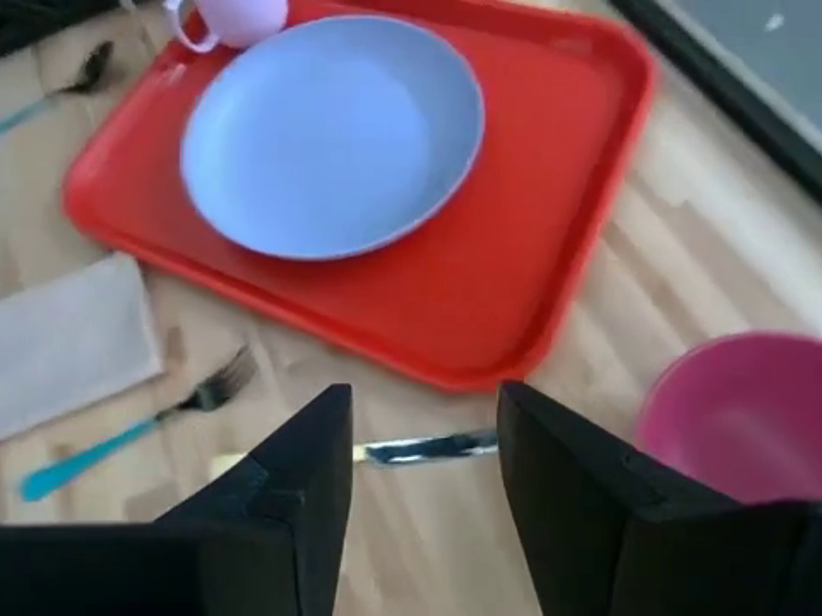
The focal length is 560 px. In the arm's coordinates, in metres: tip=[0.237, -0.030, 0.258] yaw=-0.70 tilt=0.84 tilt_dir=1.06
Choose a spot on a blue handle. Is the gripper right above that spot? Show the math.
Blue handle: pixel (53, 476)
Going straight down, the gripper lands at: (475, 528)
Gap right in the image ≈ -0.303 m
Gap up in the image ≈ 0.038 m
Image right, in the arm's axes = (cos(yaw), sin(yaw)) = (cos(-0.70), sin(-0.70)) = (0.765, -0.644)
Image up, in the arm's axes = (-sin(yaw), cos(yaw)) = (0.644, 0.765)
Move = gap right * image right + gap up * image up = -0.303 * (0.765, -0.644) + 0.038 * (0.644, 0.765) = (-0.207, 0.224) m
New position = tip + move = (0.237, -0.030) + (-0.207, 0.224) = (0.030, 0.194) m
Distance to move = sqrt((-0.207)^2 + 0.224^2) = 0.305 m
Lined up (within 0.02 m)? 0.305 >= 0.02, so no
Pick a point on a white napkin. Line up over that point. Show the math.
White napkin: pixel (53, 348)
Going straight down, the gripper lands at: (475, 528)
Gap right in the image ≈ -0.325 m
Gap up in the image ≈ 0.138 m
Image right, in the arm's axes = (cos(yaw), sin(yaw)) = (cos(-0.70), sin(-0.70)) = (0.765, -0.644)
Image up, in the arm's axes = (-sin(yaw), cos(yaw)) = (0.644, 0.765)
Move = gap right * image right + gap up * image up = -0.325 * (0.765, -0.644) + 0.138 * (0.644, 0.765) = (-0.160, 0.315) m
New position = tip + move = (0.237, -0.030) + (-0.160, 0.315) = (0.077, 0.285) m
Distance to move = sqrt((-0.160)^2 + 0.315^2) = 0.353 m
Lined up already (within 0.02 m)? 0.353 >= 0.02, so no
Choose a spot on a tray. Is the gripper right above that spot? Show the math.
Tray: pixel (446, 305)
Going straight down, the gripper lands at: (475, 528)
Gap right in the image ≈ -0.009 m
Gap up in the image ≈ 0.153 m
Image right, in the arm's axes = (cos(yaw), sin(yaw)) = (cos(-0.70), sin(-0.70)) = (0.765, -0.644)
Image up, in the arm's axes = (-sin(yaw), cos(yaw)) = (0.644, 0.765)
Move = gap right * image right + gap up * image up = -0.009 * (0.765, -0.644) + 0.153 * (0.644, 0.765) = (0.092, 0.123) m
New position = tip + move = (0.237, -0.030) + (0.092, 0.123) = (0.329, 0.093) m
Distance to move = sqrt(0.092^2 + 0.123^2) = 0.154 m
Lined up (within 0.02 m)? 0.154 >= 0.02, so no
